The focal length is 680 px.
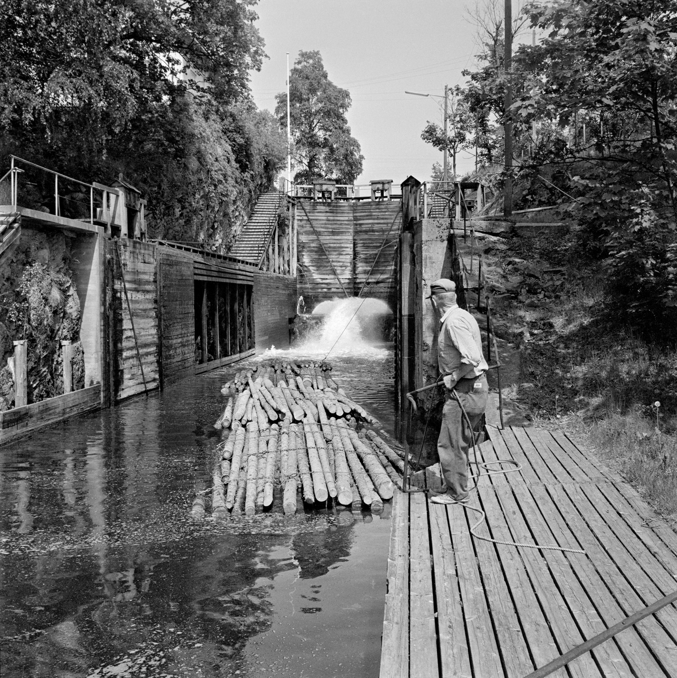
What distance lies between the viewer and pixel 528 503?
596 cm

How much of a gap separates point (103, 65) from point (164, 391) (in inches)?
325

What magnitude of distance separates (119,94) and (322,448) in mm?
11734

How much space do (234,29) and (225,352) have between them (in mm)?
10776

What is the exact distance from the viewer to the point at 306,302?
37.8m

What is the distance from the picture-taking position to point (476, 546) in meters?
5.02

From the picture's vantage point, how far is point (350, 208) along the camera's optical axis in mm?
39281

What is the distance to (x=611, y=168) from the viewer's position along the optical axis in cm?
1022

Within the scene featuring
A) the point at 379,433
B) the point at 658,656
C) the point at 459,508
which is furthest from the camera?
the point at 379,433

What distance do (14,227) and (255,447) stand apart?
18.8 feet

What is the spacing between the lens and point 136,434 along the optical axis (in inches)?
506

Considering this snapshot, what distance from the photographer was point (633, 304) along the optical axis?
1121 cm

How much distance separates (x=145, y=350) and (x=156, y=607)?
1228cm

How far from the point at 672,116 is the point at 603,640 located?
30.7ft

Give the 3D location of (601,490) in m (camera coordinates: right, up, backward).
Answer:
(2.43, -1.40, -6.31)

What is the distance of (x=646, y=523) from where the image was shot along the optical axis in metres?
5.41

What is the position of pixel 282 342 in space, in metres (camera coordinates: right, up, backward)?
(-2.61, -0.14, -31.75)

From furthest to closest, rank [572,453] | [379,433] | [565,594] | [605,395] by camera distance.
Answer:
[379,433] → [605,395] → [572,453] → [565,594]

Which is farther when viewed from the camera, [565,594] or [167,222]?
[167,222]

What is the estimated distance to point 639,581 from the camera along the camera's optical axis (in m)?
4.38

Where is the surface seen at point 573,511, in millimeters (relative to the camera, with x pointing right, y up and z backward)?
(1990, -1453, -5750)

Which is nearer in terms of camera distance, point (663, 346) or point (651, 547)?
point (651, 547)

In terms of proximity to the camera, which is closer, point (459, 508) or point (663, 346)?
point (459, 508)
